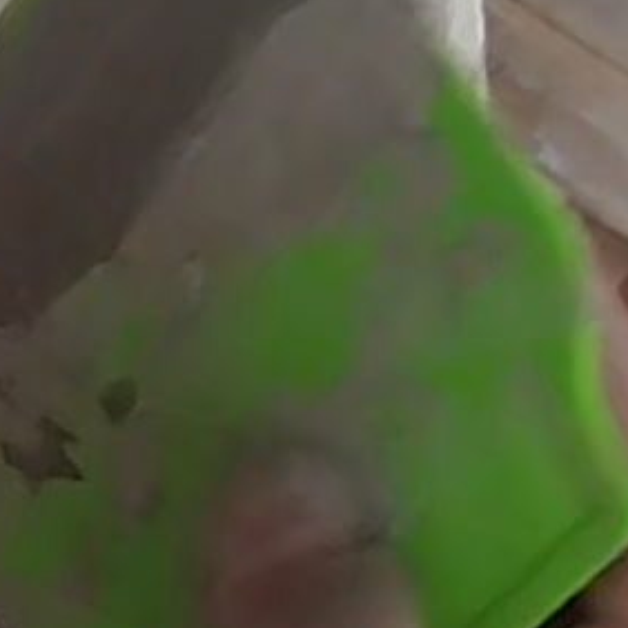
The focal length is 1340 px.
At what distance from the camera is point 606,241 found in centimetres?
162.7

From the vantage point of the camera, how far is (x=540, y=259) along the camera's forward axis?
15.1 centimetres

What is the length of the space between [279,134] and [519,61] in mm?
1355

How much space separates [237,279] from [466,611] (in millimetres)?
50

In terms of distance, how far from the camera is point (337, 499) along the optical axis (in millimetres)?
163

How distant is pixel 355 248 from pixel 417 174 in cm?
1.3

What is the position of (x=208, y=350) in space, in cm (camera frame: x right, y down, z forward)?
(-1.4, 0.5, 17.6)

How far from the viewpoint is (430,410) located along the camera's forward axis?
0.161 meters

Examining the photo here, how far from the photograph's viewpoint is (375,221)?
0.526 ft

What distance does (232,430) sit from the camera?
0.578 ft

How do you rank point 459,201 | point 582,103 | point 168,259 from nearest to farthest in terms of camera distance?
point 459,201, point 168,259, point 582,103

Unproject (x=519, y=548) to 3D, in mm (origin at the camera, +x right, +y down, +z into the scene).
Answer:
(25, 28, 160)

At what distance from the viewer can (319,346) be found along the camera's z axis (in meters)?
0.168

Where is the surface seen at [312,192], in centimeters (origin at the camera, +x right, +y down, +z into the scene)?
(0.0, -1.5, 16.4)

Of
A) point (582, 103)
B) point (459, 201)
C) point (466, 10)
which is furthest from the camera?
point (582, 103)

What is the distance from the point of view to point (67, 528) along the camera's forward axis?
19.4cm

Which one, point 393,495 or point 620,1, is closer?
point 393,495

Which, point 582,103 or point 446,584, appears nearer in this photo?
point 446,584

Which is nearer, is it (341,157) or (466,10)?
(341,157)

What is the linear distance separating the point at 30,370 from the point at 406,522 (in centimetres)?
6.0

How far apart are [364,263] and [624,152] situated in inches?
54.25

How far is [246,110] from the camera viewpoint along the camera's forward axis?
167 mm
